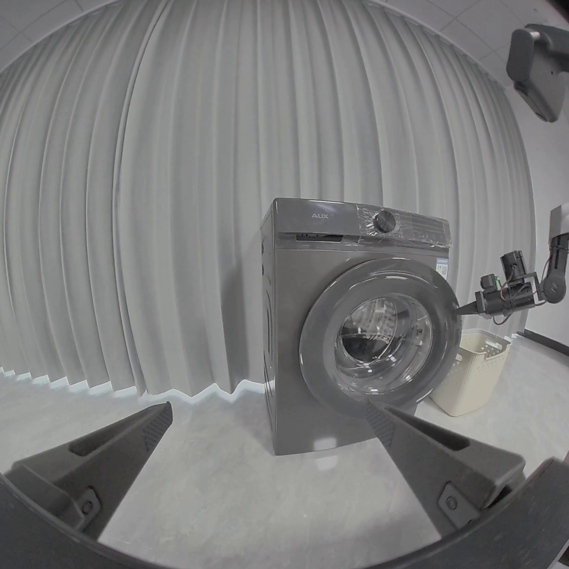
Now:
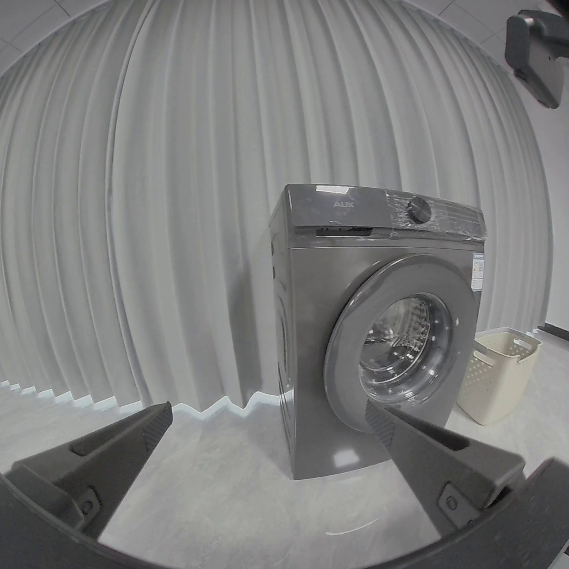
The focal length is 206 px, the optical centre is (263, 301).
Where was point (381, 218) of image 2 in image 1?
[351, 228]
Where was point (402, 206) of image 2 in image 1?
[370, 218]
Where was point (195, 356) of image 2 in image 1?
[188, 343]
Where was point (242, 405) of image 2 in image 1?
[230, 391]
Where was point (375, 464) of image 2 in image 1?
[350, 444]
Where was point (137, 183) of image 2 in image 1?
[142, 182]
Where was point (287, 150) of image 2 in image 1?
[280, 160]
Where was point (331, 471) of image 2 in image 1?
[309, 449]
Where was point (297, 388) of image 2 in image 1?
[278, 367]
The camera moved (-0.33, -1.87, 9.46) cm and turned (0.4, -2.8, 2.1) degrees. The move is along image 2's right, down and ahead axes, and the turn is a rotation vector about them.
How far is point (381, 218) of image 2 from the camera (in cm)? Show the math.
Same point in image 1: (351, 228)
Lens distortion: too large to triangulate
Estimated depth ≈ 36.1 cm
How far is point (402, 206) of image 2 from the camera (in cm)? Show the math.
Same point in image 1: (370, 218)
Lens distortion: too large to triangulate
Estimated depth ≈ 36.3 cm
